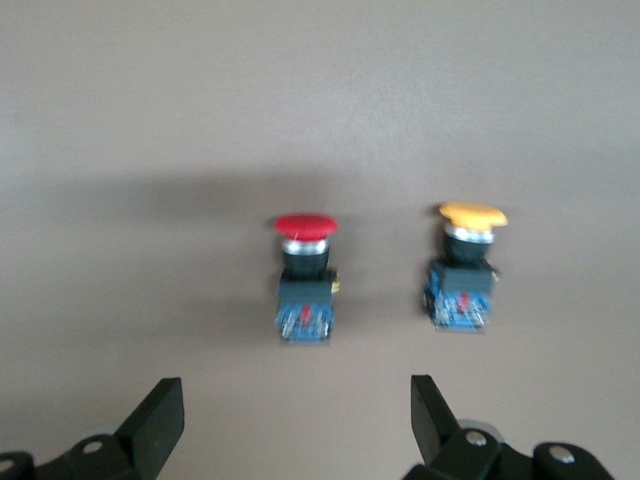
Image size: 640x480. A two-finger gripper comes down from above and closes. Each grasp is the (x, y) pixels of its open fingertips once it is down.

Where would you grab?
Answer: [[264, 273], [354, 272]]

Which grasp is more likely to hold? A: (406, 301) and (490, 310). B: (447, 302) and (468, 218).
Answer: A

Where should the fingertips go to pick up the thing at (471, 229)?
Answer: [[414, 259], [499, 263]]

